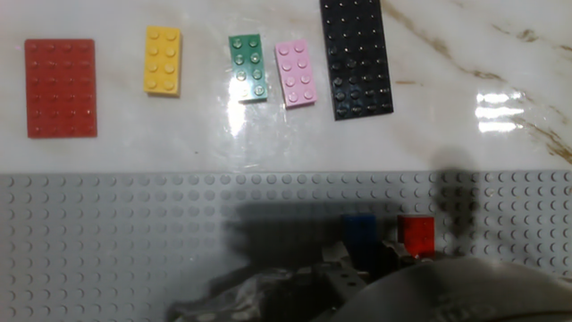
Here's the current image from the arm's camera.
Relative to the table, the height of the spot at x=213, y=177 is zero millimetres.
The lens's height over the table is two hundred thirteen millimetres.
